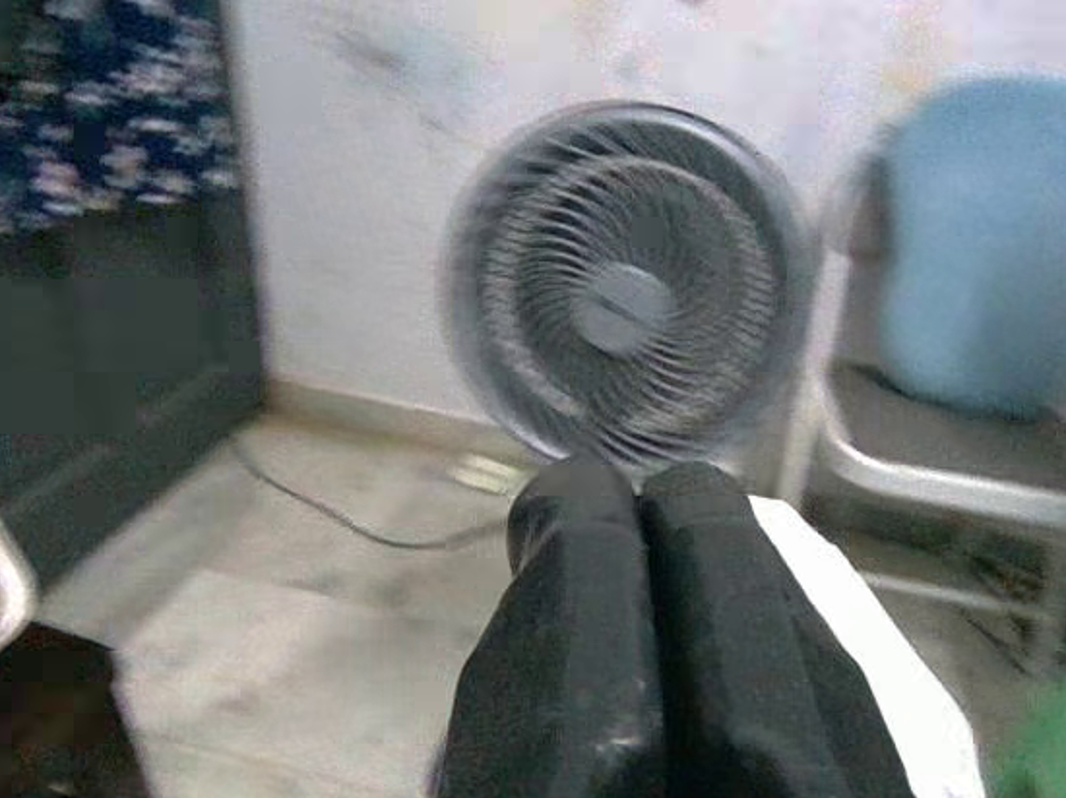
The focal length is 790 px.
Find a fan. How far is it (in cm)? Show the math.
Location: (632, 256)
Opposite edges: (450, 256), (806, 313)
Size in the image = sqrt((806 - 450)**2 + (313 - 256)**2) = 361 px
Physical size ~ 24.4 cm
Distance from the camera = focal length * physical size / size in the image = 790 * 24.4 / 361 = 53.4 cm
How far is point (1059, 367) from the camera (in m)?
1.04
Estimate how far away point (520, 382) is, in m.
0.58
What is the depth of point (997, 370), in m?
1.05
